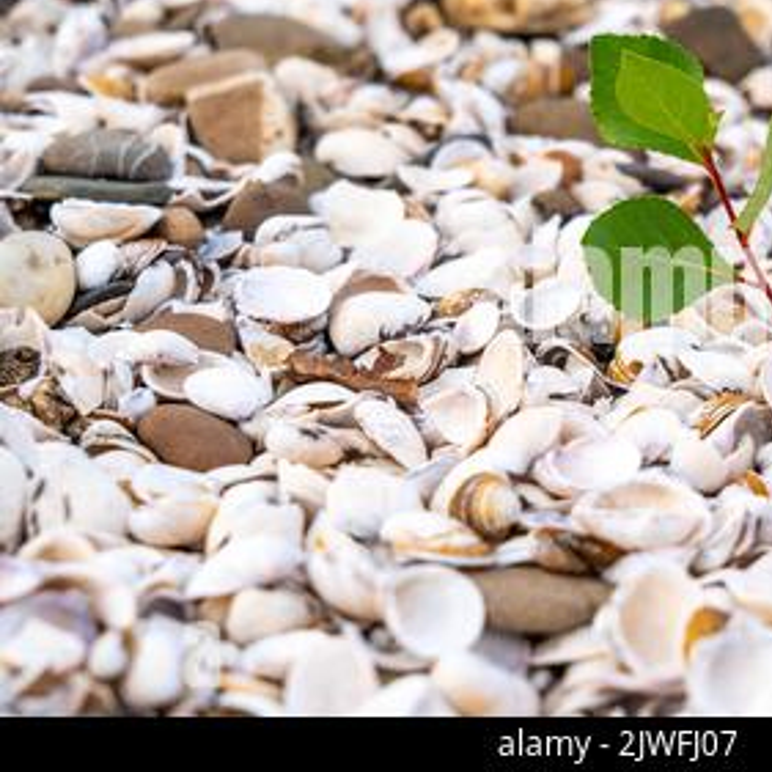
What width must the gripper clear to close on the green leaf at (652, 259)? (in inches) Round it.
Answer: The true width of the green leaf at (652, 259) is 1 inch.
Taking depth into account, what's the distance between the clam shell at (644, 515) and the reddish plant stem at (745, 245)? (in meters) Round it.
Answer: The actual distance between the clam shell at (644, 515) and the reddish plant stem at (745, 245) is close to 0.07 meters.
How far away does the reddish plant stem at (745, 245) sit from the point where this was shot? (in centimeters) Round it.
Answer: The depth of the reddish plant stem at (745, 245) is 50 centimeters.
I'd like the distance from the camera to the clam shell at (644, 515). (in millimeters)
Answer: The clam shell at (644, 515) has a depth from the camera of 445 millimeters.
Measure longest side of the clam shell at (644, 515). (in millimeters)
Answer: From one end to the other, the clam shell at (644, 515) is roughly 23 millimeters.
